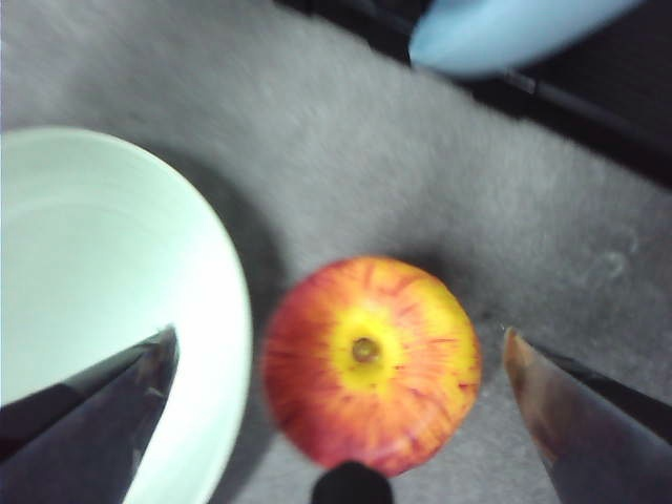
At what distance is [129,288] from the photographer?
219 millimetres

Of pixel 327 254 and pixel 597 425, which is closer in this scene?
pixel 597 425

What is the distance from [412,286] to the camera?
0.467ft

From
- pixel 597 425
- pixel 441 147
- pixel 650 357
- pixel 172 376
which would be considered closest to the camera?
pixel 597 425

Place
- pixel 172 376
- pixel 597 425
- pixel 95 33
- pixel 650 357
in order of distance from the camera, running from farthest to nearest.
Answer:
pixel 95 33 → pixel 650 357 → pixel 172 376 → pixel 597 425

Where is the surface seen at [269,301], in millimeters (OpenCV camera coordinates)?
(-33, 23, 210)

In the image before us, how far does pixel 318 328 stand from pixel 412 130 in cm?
11.7

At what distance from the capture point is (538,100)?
198 mm

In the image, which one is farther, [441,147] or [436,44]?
[441,147]

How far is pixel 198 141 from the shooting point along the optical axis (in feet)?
0.76

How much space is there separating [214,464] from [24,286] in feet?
0.43

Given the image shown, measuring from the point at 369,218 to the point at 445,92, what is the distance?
0.231 ft

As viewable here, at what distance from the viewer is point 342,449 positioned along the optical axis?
0.13 m

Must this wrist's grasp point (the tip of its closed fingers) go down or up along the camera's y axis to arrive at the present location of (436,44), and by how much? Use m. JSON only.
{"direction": "up", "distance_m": 0.087}

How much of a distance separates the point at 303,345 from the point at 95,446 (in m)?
0.06

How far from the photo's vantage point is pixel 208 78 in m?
0.24

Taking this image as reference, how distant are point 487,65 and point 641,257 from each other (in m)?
0.11

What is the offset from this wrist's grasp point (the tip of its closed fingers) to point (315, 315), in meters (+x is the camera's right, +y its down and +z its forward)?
(-0.009, -0.006, 0.010)

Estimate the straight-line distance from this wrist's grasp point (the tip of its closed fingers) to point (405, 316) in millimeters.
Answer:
20

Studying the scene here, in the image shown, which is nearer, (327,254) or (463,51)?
(463,51)

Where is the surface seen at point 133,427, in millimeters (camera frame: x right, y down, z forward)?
(-47, 40, 107)

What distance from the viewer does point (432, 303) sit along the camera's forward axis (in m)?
0.14

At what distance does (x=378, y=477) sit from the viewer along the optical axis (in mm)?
136

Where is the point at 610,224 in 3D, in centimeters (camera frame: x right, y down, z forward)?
(11.1, -1.1, 19.9)

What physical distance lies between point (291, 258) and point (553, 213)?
11.5 centimetres

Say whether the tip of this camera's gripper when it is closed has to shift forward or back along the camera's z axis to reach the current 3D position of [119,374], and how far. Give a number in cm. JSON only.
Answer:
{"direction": "back", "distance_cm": 3.3}

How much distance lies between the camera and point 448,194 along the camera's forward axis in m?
0.21
